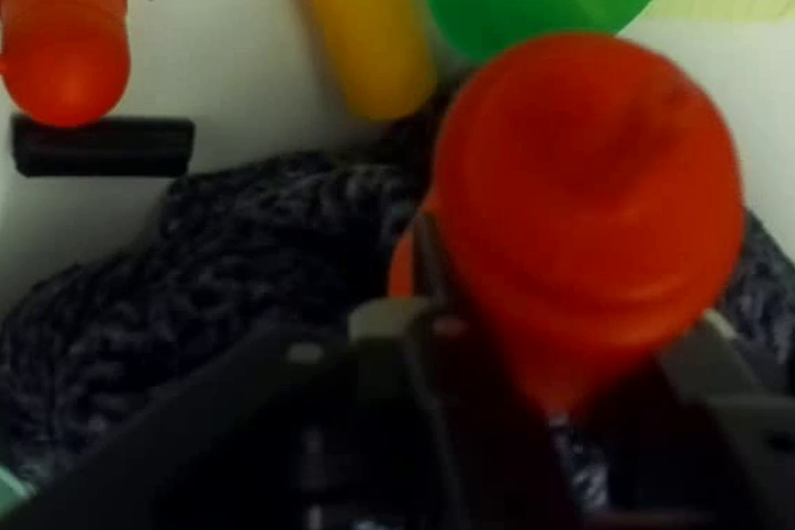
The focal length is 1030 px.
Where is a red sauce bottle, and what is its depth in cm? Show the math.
Pixel: (592, 187)
Endpoints: (492, 62), (675, 338)
Apparent size = √((675 − 492)² + (338 − 62)²) = 331 px
True size ≈ 4.0 cm
Distance from the camera = focal length × true size ÷ apparent size = 1030 × 4.0 ÷ 331 = 12.4 cm
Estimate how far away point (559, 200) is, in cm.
12.1
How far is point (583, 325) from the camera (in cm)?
11.8
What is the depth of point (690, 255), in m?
0.120
